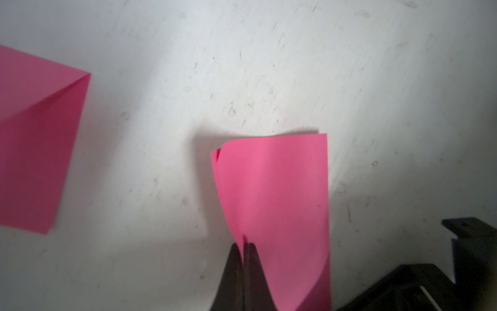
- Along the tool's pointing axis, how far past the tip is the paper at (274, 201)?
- 0.7 cm.
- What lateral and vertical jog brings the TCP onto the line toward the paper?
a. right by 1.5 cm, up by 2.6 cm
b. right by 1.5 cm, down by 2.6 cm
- a.
